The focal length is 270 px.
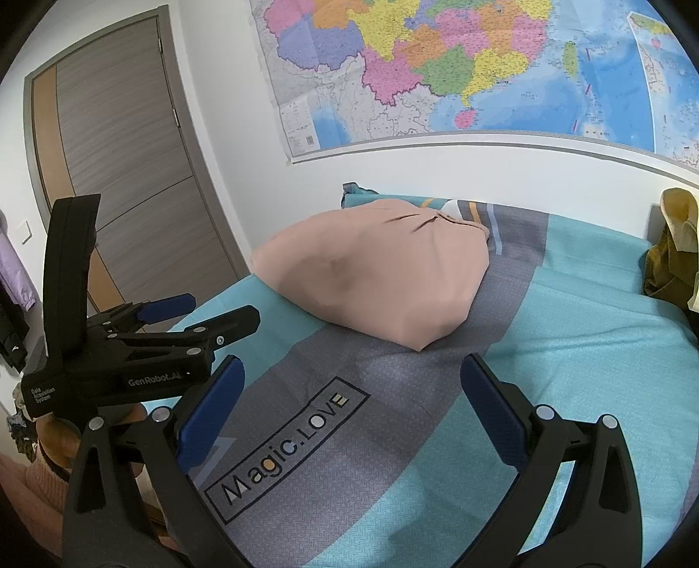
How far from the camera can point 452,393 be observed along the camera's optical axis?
7.39 inches

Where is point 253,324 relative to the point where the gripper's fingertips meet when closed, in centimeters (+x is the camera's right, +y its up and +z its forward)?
(-6.1, 0.9, 3.7)

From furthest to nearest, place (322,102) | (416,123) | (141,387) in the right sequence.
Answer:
(322,102), (416,123), (141,387)

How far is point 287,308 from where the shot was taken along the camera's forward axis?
345 millimetres

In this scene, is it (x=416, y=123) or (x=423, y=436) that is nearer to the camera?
(x=423, y=436)

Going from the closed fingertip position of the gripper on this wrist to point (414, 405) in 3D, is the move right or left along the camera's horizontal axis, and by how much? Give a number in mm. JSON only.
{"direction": "right", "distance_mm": 52}

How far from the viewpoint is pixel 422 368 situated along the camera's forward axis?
213mm

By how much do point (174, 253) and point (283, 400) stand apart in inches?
47.86

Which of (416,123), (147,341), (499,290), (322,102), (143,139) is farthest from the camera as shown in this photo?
(143,139)

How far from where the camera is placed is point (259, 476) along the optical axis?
16.4cm

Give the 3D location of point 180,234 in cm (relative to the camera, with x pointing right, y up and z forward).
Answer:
(-80.9, 22.7, 112.8)

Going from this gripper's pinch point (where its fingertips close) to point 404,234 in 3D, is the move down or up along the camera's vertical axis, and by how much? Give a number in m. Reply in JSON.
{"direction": "up", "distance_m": 0.092}

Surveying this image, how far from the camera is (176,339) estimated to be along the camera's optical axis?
0.388 ft

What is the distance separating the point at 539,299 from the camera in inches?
9.18

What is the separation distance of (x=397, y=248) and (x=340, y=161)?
0.35m

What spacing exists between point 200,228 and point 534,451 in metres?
1.41

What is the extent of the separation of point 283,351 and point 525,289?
274mm

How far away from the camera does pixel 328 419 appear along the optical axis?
0.20 metres

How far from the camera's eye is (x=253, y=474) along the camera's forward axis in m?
0.17

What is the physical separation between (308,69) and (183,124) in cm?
92.8

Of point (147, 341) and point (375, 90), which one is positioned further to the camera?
point (375, 90)

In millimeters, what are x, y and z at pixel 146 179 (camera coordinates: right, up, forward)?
(-941, 481, 951)

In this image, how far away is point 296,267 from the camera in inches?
14.47

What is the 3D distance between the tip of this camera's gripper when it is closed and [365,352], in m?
0.12

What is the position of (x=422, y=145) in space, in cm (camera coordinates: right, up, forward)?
(12.4, 22.2, 39.1)

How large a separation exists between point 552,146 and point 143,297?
151.0cm

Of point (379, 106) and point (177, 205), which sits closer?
point (379, 106)
